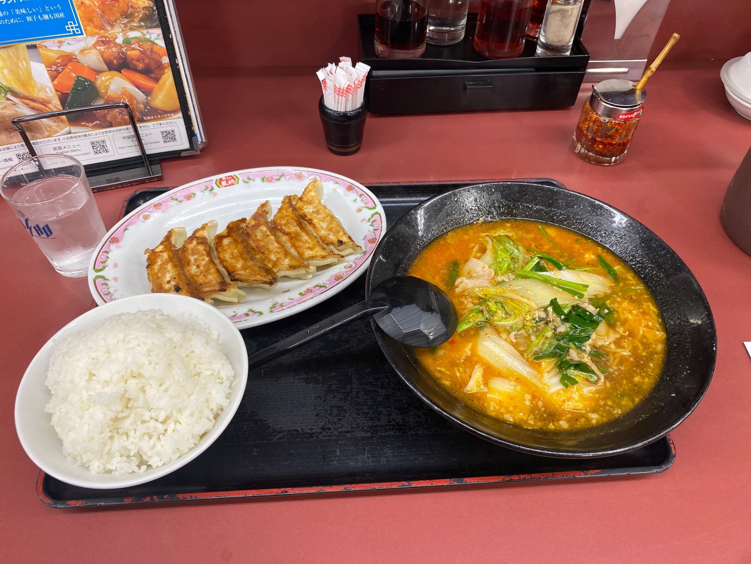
Query: What depth would a depth sensor at the camera report for the oval white plate at <228, 207>?
A. 27.8 cm
B. 52.2 cm
Result: B. 52.2 cm
Query: Tell me the distance between the white ceramic rice bowl at <40, 393> and the bowl of white rice at <132, 391>.
A. 3.8 cm
B. 5.5 cm
C. 7.8 cm
Result: B. 5.5 cm
Query: The white ceramic rice bowl at <40, 393> — depth?
A. 23.6 cm
B. 35.3 cm
Result: B. 35.3 cm
Query: the bowl of white rice at <132, 391> or the spot at pixel <270, 285> nearer to camera
A. the spot at pixel <270, 285>
B. the bowl of white rice at <132, 391>
Result: B. the bowl of white rice at <132, 391>
Query: Does the spot at pixel <43, 109> lie beyond 40 cm of the camera?
A. Yes
B. No
Result: A. Yes
Query: does the spot at pixel <569, 424> exceed 20 cm in distance from the camera
A. No
B. Yes
Result: B. Yes
Query: Length of the straight line joining the spot at pixel <43, 109> and the oval white plate at <228, 207>?
A. 15.8 cm
B. 34.8 cm
Result: A. 15.8 cm
